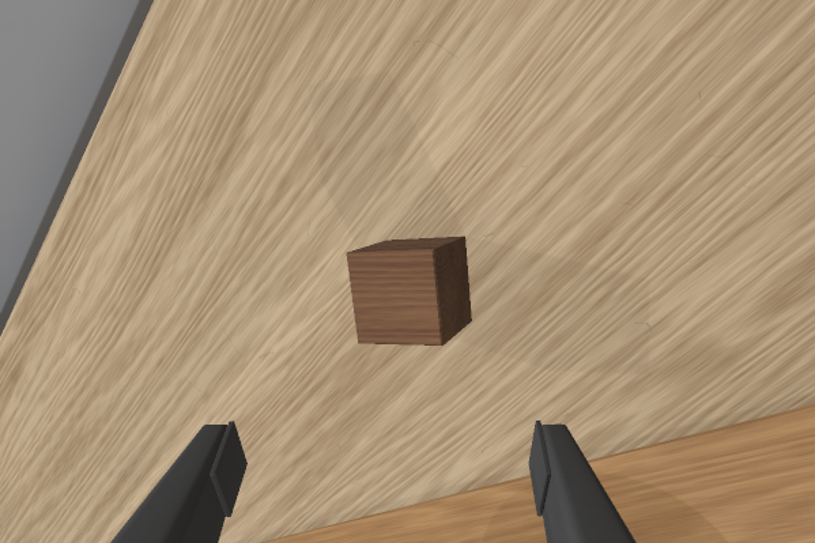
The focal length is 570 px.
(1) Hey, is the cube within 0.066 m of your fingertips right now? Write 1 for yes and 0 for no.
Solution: 0
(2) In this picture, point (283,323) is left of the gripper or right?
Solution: left
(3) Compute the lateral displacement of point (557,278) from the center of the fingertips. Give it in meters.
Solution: right: 0.07
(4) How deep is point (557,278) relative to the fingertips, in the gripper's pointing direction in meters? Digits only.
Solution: 0.14
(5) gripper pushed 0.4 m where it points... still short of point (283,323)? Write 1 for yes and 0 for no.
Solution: 0
